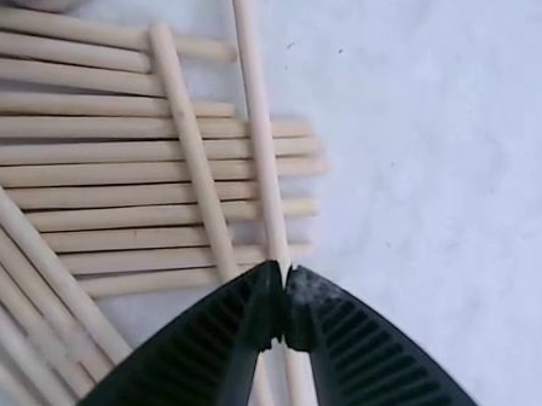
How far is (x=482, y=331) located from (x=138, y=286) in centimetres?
10.1

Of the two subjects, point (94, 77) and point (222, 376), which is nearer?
point (222, 376)

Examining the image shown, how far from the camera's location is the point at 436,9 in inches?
6.29

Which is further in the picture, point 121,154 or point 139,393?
point 121,154

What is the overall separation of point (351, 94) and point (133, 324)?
9.1cm

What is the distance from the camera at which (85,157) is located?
0.150 meters

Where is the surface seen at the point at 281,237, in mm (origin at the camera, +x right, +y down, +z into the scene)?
(3, 10, 154)

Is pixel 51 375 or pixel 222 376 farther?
pixel 51 375

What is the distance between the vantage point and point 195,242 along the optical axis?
0.501ft

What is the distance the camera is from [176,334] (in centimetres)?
10.8

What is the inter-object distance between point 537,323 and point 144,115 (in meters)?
0.129

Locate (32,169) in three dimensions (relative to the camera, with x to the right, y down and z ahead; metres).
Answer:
(-0.062, -0.009, 0.150)

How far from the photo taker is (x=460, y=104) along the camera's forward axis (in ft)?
0.523

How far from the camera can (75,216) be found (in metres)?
0.150

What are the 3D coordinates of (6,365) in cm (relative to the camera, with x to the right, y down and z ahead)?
(-7.0, 4.4, 15.3)

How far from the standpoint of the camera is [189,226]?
15.4cm

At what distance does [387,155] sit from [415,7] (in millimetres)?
44

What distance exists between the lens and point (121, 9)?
15.8 cm

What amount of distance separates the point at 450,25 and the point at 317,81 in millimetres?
43

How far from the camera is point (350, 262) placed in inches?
6.27

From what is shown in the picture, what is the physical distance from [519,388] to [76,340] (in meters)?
0.129
